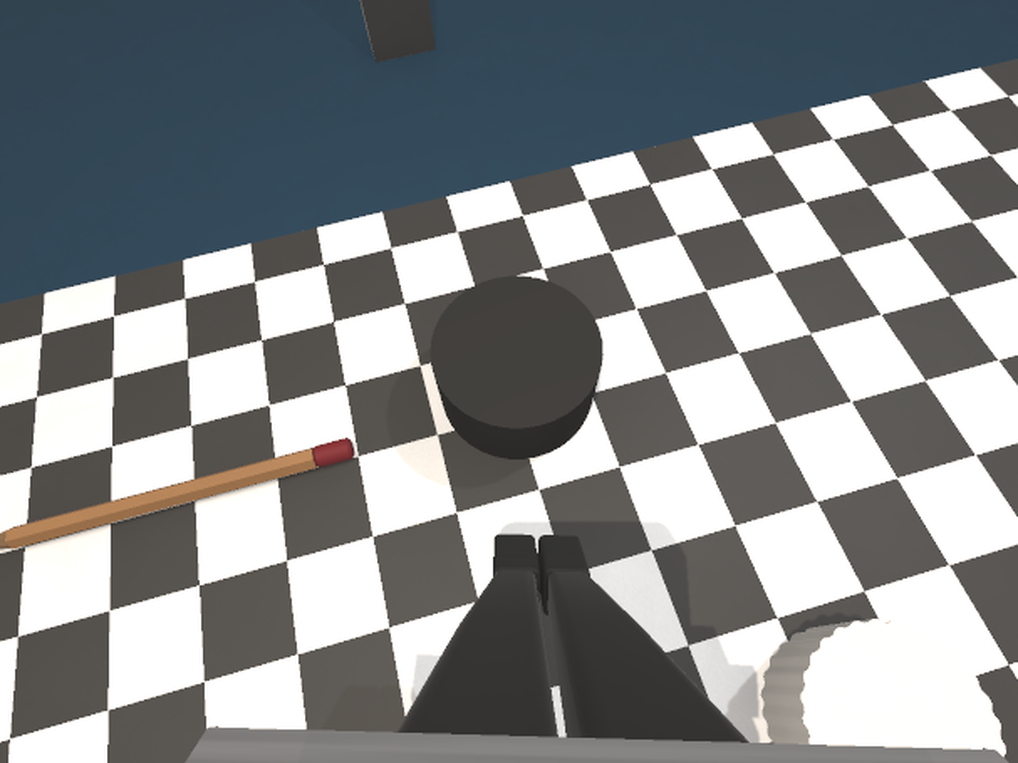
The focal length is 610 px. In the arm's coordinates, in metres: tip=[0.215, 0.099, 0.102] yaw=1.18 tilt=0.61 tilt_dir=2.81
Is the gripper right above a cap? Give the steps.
Cap: pixel (517, 366)
Going straight down, the gripper lands at: (530, 593)
Offset right in the image ≈ -0.004 m
Offset up in the image ≈ 0.067 m
Image right, in the arm's axes = (cos(yaw), sin(yaw)) = (cos(1.18), sin(1.18)) = (0.381, 0.925)
Image up, in the arm's axes = (-sin(yaw), cos(yaw)) = (-0.925, 0.381)
Move = offset right · image right + offset up · image up = -0.004 · (0.381, 0.925) + 0.067 · (-0.925, 0.381) = (-0.063, 0.022) m
Goal = tip + move = (0.215, 0.099) + (-0.063, 0.022) = (0.152, 0.121) m
Length of the move = √((-0.063)² + 0.022²) = 0.067 m
Lined up (within 0.02 m)? 0.067 ≥ 0.02, so no
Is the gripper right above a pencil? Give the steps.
Pencil: pixel (170, 495)
Going straight down, the gripper lands at: (530, 593)
Offset right in the image ≈ -0.125 m
Offset up in the image ≈ 0.030 m
Image right, in the arm's axes = (cos(yaw), sin(yaw)) = (cos(1.18), sin(1.18)) = (0.381, 0.925)
Image up, in the arm's axes = (-sin(yaw), cos(yaw)) = (-0.925, 0.381)
Move = offset right · image right + offset up · image up = -0.125 · (0.381, 0.925) + 0.030 · (-0.925, 0.381) = (-0.075, -0.104) m
Goal = tip + move = (0.215, 0.099) + (-0.075, -0.104) = (0.140, -0.005) m
Length of the move = √((-0.075)² + (-0.104)²) = 0.128 m
Lined up (within 0.02 m)? 0.128 ≥ 0.02, so no
